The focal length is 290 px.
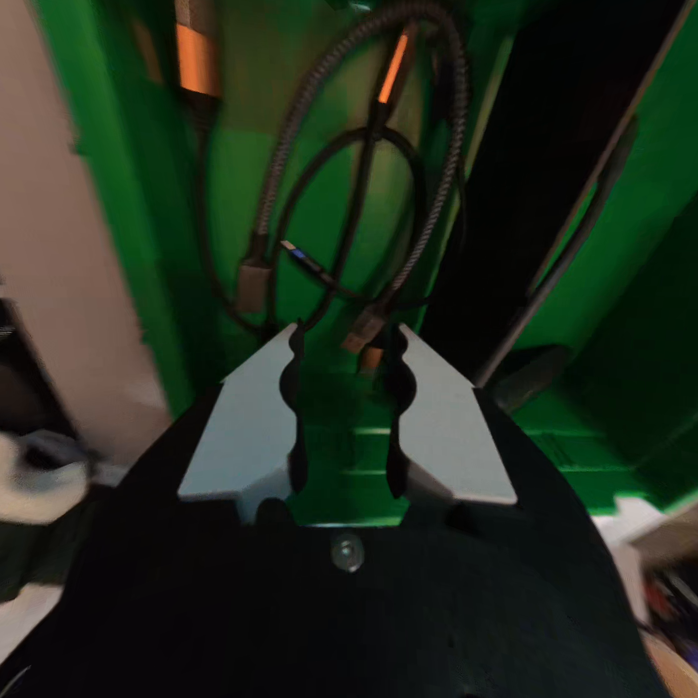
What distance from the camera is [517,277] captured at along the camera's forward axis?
0.343 feet

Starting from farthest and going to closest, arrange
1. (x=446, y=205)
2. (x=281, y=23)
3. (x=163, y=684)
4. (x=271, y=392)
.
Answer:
(x=446, y=205), (x=281, y=23), (x=271, y=392), (x=163, y=684)

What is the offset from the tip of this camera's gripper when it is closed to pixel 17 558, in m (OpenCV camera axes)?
(-0.214, 0.150, 0.036)

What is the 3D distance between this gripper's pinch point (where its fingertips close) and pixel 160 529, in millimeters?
114

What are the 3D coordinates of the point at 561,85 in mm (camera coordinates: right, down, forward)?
(65, -81, 90)

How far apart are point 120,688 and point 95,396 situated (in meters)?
0.240

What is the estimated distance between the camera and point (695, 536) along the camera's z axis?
2782 mm

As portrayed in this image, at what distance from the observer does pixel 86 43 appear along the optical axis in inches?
3.12

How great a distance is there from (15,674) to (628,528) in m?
0.875

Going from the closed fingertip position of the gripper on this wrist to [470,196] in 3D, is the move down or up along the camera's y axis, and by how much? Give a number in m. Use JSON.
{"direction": "up", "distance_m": 0.059}

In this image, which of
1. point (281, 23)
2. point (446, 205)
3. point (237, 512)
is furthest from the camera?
point (446, 205)

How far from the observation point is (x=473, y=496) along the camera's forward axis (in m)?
0.062

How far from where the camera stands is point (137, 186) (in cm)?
10.0

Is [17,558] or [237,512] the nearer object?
[237,512]

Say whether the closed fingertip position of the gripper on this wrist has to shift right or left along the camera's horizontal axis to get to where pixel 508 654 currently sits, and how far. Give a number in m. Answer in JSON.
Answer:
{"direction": "right", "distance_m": 0.022}

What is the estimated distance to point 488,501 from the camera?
62 millimetres

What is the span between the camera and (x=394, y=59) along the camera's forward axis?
112mm

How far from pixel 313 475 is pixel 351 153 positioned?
6.52 inches

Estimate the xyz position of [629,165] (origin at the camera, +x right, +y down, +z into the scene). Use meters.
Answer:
(0.144, -0.094, 0.150)

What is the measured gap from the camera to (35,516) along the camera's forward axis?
19.0 centimetres

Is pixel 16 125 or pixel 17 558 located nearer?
pixel 16 125

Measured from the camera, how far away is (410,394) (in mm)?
101

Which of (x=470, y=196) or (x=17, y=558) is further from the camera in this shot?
(x=17, y=558)

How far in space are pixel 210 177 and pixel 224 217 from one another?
18 millimetres

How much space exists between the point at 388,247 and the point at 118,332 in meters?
0.177

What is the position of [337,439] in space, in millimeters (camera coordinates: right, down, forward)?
(-7, 55, 179)

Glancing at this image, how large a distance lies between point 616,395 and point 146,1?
30.7 centimetres
